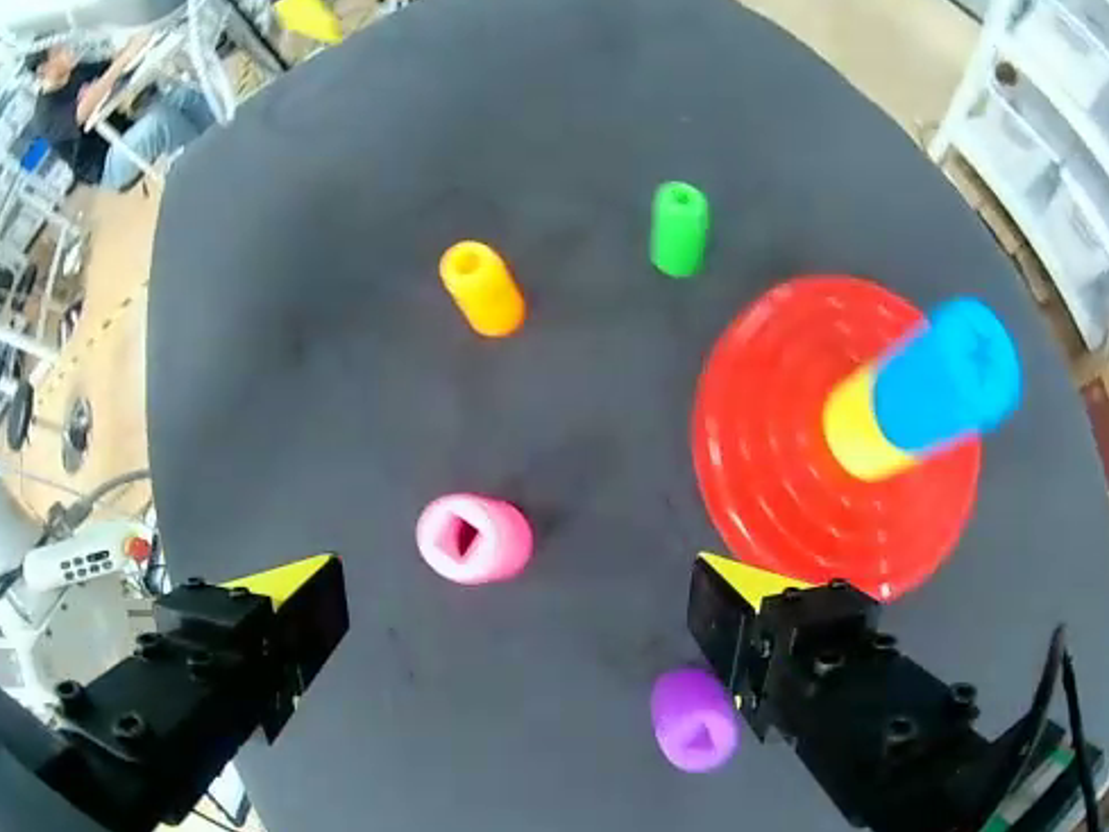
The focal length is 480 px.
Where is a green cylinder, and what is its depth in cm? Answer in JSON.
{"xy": [679, 211], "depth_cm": 21.3}
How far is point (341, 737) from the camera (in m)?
0.22
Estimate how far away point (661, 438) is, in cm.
23.5
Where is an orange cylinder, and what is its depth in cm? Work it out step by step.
Pixel: (477, 279)
Opposite edges: (457, 305), (509, 272)
Apparent size = sqrt((509 - 457)**2 + (305 - 272)**2) = 62 px
True size ~ 3.1 cm
Depth = focal length * true size / apparent size = 480 * 3.1 / 62 = 24.0 cm
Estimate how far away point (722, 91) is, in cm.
28.8
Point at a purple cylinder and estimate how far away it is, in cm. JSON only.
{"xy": [692, 717], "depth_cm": 15.0}
